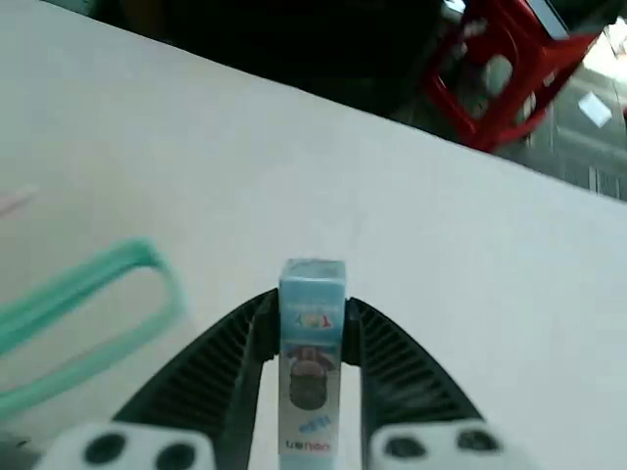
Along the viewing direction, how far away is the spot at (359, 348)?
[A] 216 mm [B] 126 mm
B
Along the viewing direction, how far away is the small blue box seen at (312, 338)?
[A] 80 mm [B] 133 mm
B
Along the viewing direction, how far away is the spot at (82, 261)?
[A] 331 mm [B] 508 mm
A
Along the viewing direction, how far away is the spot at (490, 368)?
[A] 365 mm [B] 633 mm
A
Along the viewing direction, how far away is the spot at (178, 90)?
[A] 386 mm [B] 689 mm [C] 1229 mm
A
